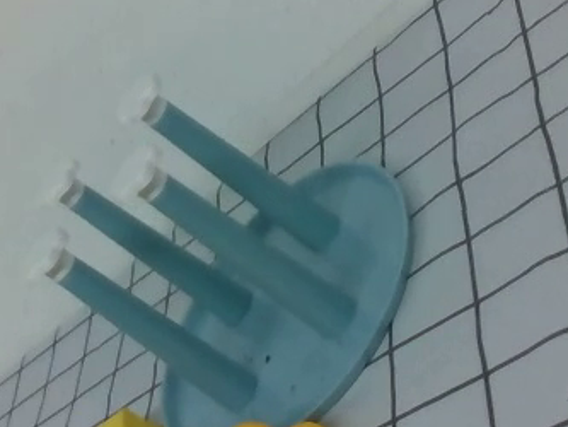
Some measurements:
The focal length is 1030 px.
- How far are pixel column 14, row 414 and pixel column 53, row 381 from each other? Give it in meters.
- They're about 0.052 meters apart.
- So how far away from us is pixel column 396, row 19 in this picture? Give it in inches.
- It's roughly 25.5 inches from the lens.
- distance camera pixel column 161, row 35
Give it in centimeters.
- Roughly 65.1 centimeters.
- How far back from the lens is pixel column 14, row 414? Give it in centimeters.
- Roughly 78.2 centimeters.
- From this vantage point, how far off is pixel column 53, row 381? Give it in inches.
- About 29.9 inches.
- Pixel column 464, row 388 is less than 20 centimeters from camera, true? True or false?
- False.
